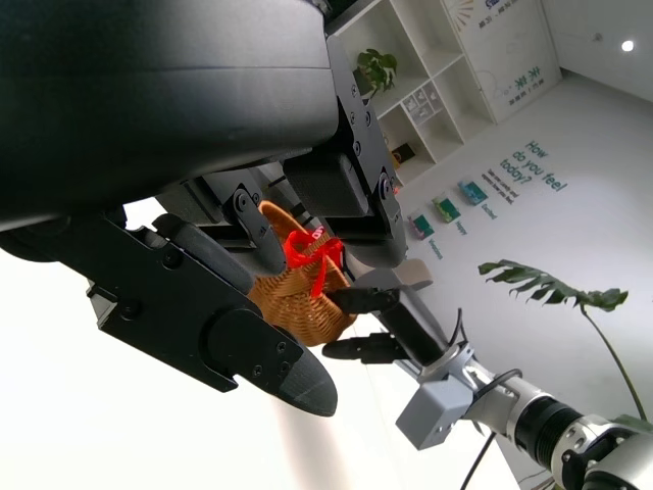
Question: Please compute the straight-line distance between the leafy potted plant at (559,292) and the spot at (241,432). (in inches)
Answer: 65.4

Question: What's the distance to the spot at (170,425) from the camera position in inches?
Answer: 11.3

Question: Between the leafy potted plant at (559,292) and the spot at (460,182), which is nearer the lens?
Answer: leafy potted plant at (559,292)

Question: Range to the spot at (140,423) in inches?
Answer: 10.6

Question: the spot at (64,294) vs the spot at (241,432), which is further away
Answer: spot at (241,432)

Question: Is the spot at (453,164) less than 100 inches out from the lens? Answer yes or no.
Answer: No.

